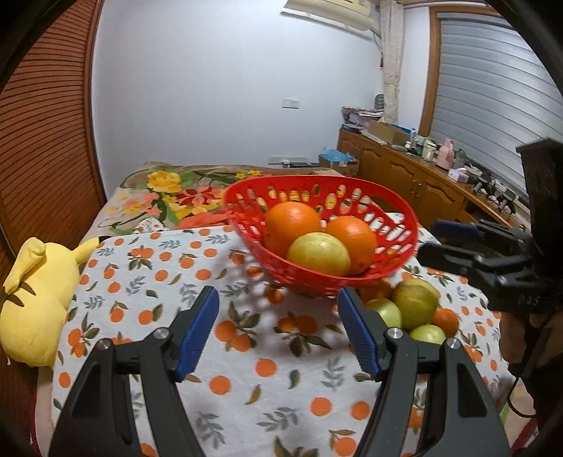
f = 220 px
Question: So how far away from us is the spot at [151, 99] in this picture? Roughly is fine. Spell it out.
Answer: One hundred forty-one centimetres

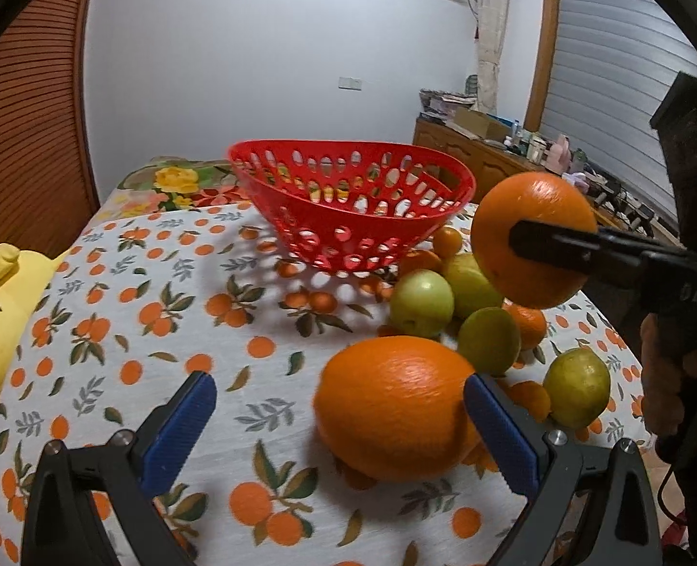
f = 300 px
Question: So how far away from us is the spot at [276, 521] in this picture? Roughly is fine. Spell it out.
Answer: Eleven centimetres

